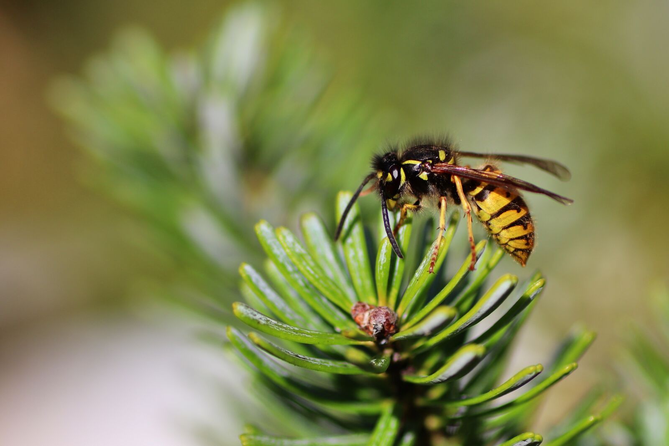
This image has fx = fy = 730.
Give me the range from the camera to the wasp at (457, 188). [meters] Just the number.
0.057
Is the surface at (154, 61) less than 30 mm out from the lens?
no
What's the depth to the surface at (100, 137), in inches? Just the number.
2.6
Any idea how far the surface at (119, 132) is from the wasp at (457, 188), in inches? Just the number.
1.2
